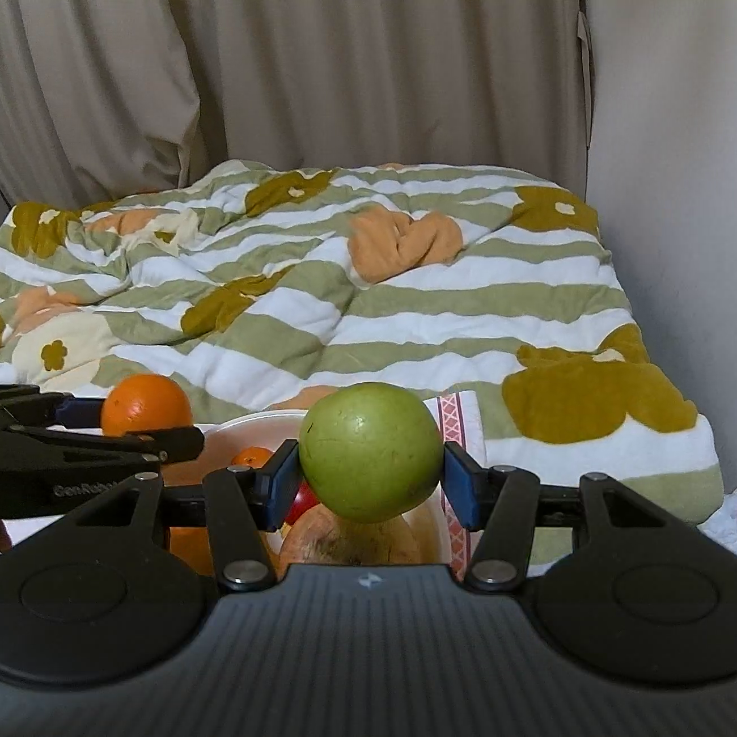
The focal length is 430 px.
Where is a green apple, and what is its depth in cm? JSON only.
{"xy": [369, 450], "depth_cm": 11.7}
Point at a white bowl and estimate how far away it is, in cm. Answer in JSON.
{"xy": [260, 422], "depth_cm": 27.6}
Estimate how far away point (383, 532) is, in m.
0.187
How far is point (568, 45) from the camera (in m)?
0.802
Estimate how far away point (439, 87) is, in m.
1.037
